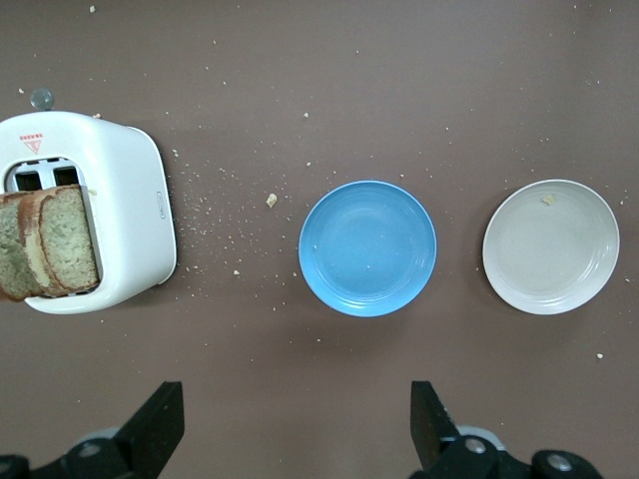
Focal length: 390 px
Aligning with the white toaster seen at (52, 149). Lateral correction? Vertical correction? Use a full sentence.
=> In the plane normal to the approach direction, the tool must move to align with the white toaster seen at (52, 149) by 27.6 cm to the left and 14.1 cm up.
From where this photo was taken, how far away is the white toaster seen at (52, 149)? Use a full sentence.
=> The camera's distance to the white toaster seen at (52, 149) comes out to 40.5 cm.
